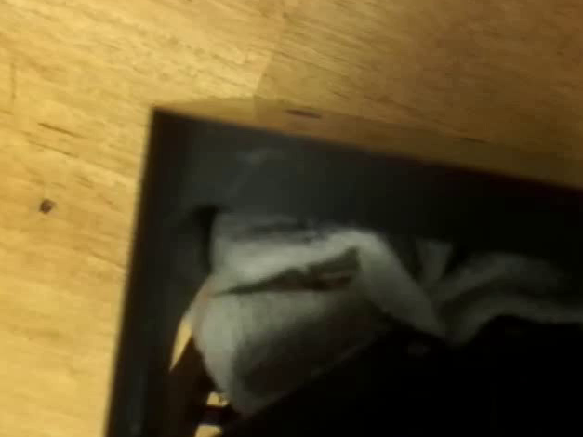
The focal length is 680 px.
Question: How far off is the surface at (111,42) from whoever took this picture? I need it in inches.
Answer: 8.3 in or so.

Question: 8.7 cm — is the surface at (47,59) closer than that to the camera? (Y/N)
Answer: N

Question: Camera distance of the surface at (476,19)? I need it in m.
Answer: Estimated at 0.204 m.

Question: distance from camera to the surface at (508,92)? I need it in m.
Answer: About 0.207 m from the camera.

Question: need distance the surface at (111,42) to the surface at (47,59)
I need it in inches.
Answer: My estimate is 0.8 in.

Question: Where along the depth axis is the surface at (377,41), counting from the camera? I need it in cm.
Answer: About 20.7 cm from the camera.

